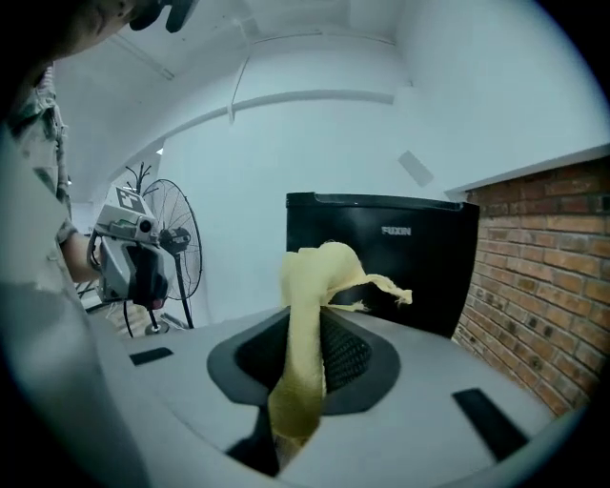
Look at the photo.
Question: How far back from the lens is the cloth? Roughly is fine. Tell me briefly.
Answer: Close to 4in.

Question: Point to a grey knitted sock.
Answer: I can't tell, because I don't see any grey knitted sock.

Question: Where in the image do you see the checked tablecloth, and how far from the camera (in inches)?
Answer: I can't see the checked tablecloth here.

